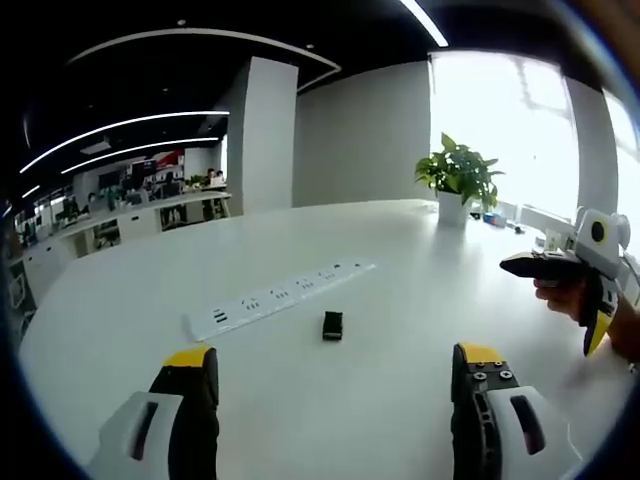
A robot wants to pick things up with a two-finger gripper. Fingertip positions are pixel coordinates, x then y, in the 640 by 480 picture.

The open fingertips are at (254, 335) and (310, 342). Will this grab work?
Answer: No

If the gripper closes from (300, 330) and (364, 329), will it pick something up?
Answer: Yes

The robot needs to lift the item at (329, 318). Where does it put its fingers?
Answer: [[313, 326], [352, 327]]

